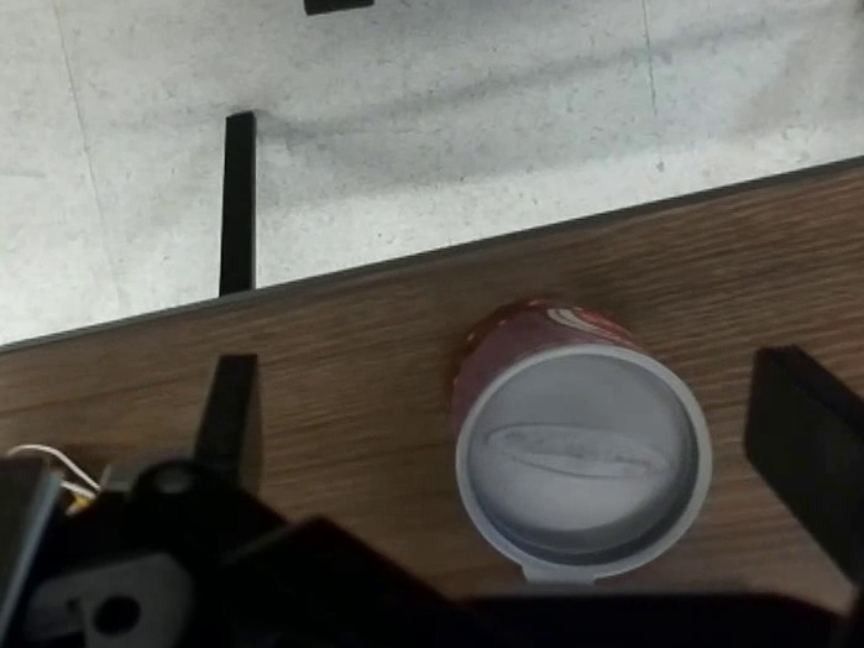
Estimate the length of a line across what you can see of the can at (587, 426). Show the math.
True size ~ 6.5 cm
Opposite edges: (487, 540), (650, 356)
Size in the image = sqrt((650 - 487)**2 + (540 - 356)**2) = 246 px
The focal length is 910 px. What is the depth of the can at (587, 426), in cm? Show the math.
Depth = focal length * true size / size in the image = 910 * 6.5 / 246 = 24.0 cm
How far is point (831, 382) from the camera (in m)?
0.14
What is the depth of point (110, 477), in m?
0.32
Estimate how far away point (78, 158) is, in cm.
110.2
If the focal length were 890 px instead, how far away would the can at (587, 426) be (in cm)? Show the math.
Depth = focal length * true size / size in the image = 890 * 6.5 / 246 = 23.5 cm
